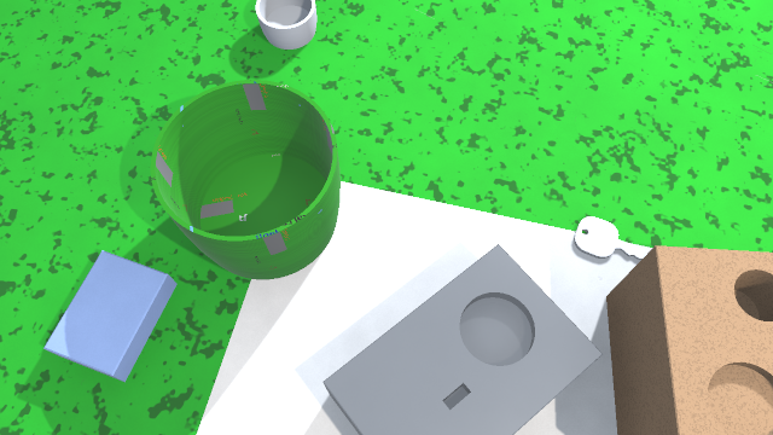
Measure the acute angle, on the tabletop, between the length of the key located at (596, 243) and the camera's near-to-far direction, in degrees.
65 deg
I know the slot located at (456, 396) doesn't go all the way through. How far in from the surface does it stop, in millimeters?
8 millimeters
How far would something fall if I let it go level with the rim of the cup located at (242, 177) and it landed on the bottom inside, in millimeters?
66 millimeters
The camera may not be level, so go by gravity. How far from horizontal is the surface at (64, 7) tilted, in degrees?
0 deg
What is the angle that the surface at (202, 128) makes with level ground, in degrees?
88 deg
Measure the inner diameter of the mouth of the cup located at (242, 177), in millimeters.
90 millimeters
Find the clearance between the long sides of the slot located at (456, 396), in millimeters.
6 millimeters
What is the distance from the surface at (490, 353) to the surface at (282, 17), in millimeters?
274 millimeters
